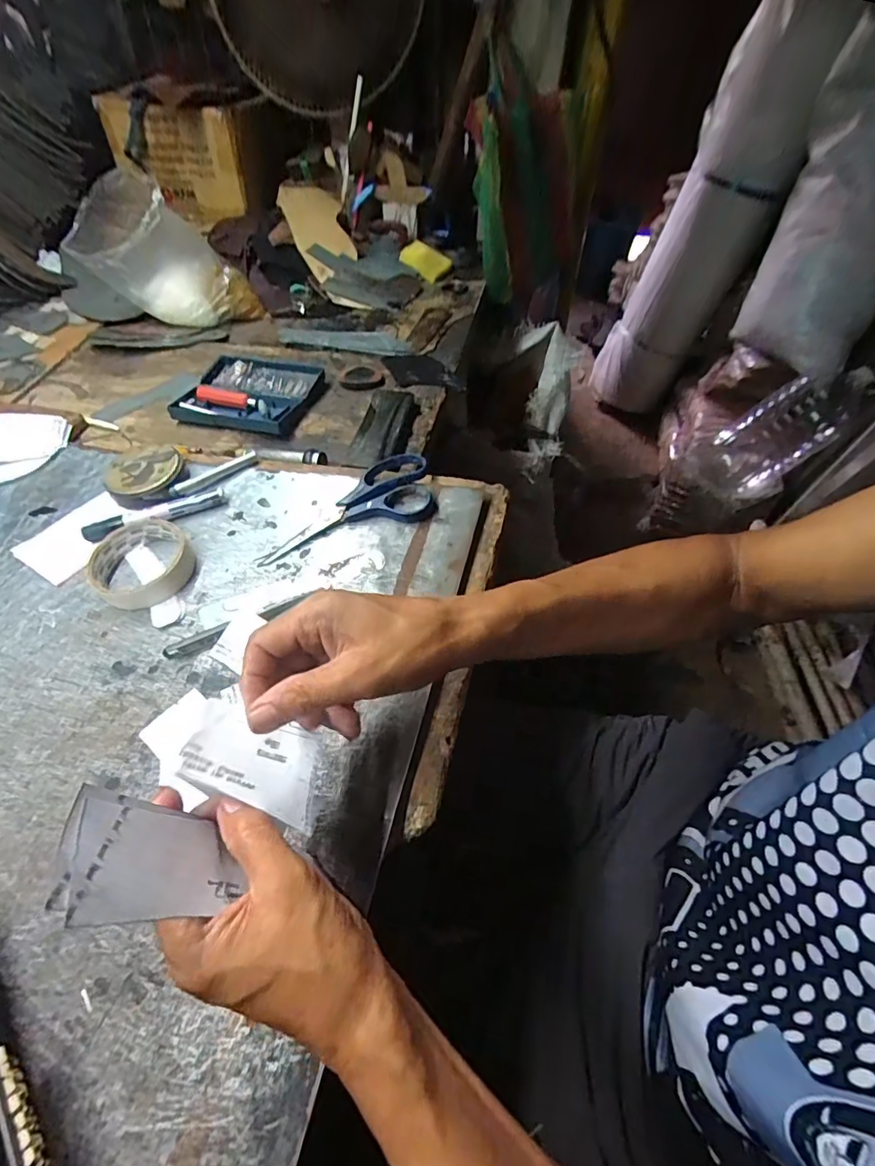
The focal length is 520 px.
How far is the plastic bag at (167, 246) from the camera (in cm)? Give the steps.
Opposite edges: (88, 192), (261, 316)
Physical size across the view ≈ 30.5 cm
Apparent size = √((261 - 88)² + (316 - 192)²) = 213 px
Depth = focal length × physical size / apparent size = 520 × 30.5 / 213 = 74.5 cm
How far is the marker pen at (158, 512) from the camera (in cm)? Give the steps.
Opposite edges: (83, 536), (224, 495)
Physical size across the view ≈ 14.4 cm
Apparent size = √((224 - 83)² + (536 - 495)²) = 147 px
Depth = focal length × physical size / apparent size = 520 × 14.4 / 147 = 50.9 cm
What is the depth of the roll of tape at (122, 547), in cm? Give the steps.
Opposite edges: (87, 564), (196, 564)
Physical size across the view ≈ 9.8 cm
Apparent size = 196 - 87 = 109 px
Depth = focal length × physical size / apparent size = 520 × 9.8 / 109 = 46.8 cm
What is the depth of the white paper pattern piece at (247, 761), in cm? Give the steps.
Opposite edges: (180, 749), (308, 819)
Physical size across the view ≈ 8.0 cm
Apparent size = √((308 - 180)² + (819 - 749)²) = 146 px
Depth = focal length × physical size / apparent size = 520 × 8.0 / 146 = 28.5 cm
